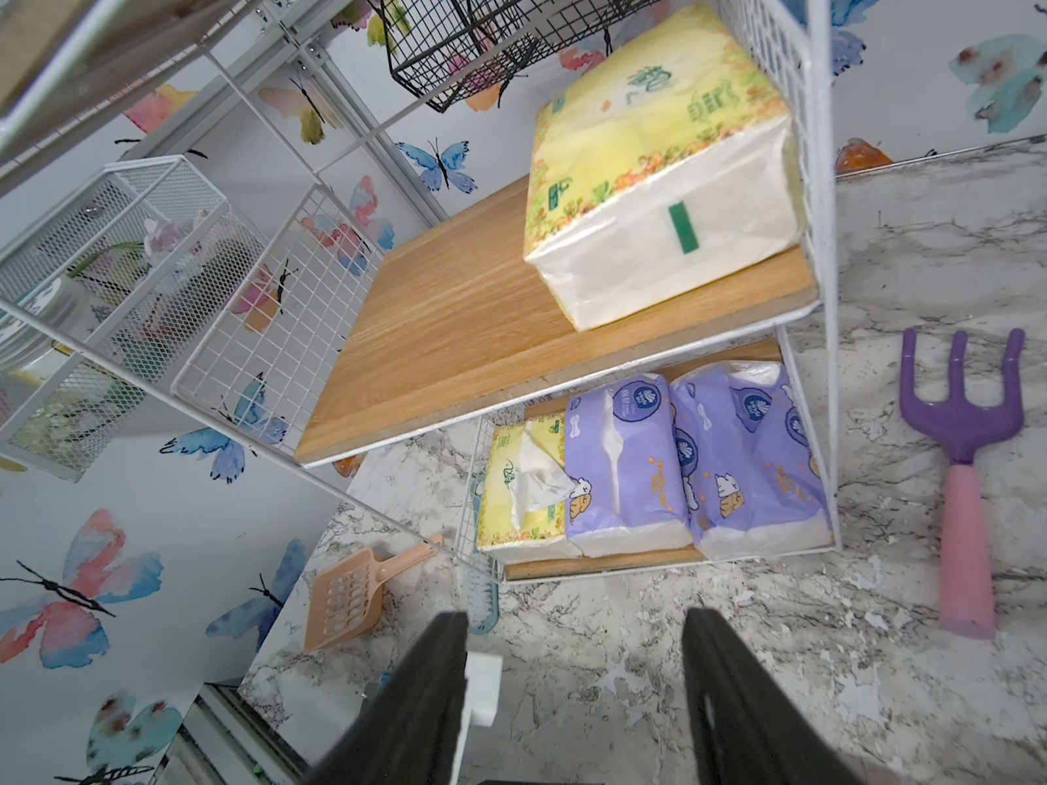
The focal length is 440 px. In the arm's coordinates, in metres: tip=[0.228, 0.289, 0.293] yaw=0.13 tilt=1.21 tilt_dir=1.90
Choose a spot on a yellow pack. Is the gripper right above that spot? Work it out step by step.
Yellow pack: at (519, 496)
Spot straight below the gripper: (765, 739)
Gap right in the picture ≈ -0.153 m
Gap up in the picture ≈ 0.162 m
Picture right, in the arm's axes = (cos(yaw), sin(yaw)) = (cos(0.13), sin(0.13)) = (0.992, 0.130)
Picture up, in the arm's axes = (-sin(yaw), cos(yaw)) = (-0.130, 0.992)
Move = gap right × picture right + gap up × picture up = -0.153 × (0.992, 0.130) + 0.162 × (-0.130, 0.992) = (-0.173, 0.141) m
New position = tip + move = (0.228, 0.289) + (-0.173, 0.141) = (0.055, 0.430) m
Length of the move = √((-0.173)² + 0.141²) = 0.223 m
Lined up (within 0.02 m)? 0.223 ≥ 0.02, so no
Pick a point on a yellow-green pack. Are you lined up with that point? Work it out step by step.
Yellow-green pack: at (659, 177)
Spot straight below the gripper: (765, 739)
Gap right in the picture ≈ 0.044 m, after correcting for the viewing angle (in raw pixels, the point is left of the landing spot)
Gap up in the picture ≈ 0.117 m
Picture right, in the arm's axes = (cos(yaw), sin(yaw)) = (cos(0.13), sin(0.13)) = (0.992, 0.130)
Picture up, in the arm's axes = (-sin(yaw), cos(yaw)) = (-0.130, 0.992)
Move = gap right × picture right + gap up × picture up = 0.044 × (0.992, 0.130) + 0.117 × (-0.130, 0.992) = (0.028, 0.122) m
New position = tip + move = (0.228, 0.289) + (0.028, 0.122) = (0.256, 0.411) m
Length of the move = √(0.028² + 0.122²) = 0.125 m
Lined up (within 0.02 m)? 0.125 ≥ 0.02, so no
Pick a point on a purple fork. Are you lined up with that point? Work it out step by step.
Purple fork: at (961, 401)
Spot straight below the gripper: (765, 739)
Gap right in the picture ≈ 0.196 m
Gap up in the picture ≈ 0.189 m
Picture right, in the arm's axes = (cos(yaw), sin(yaw)) = (cos(0.13), sin(0.13)) = (0.992, 0.130)
Picture up, in the arm's axes = (-sin(yaw), cos(yaw)) = (-0.130, 0.992)
Move = gap right × picture right + gap up × picture up = 0.196 × (0.992, 0.130) + 0.189 × (-0.130, 0.992) = (0.170, 0.213) m
New position = tip + move = (0.228, 0.289) + (0.170, 0.213) = (0.398, 0.502) m
Length of the move = √(0.170² + 0.213²) = 0.273 m
Lined up (within 0.02 m)? 0.273 ≥ 0.02, so no
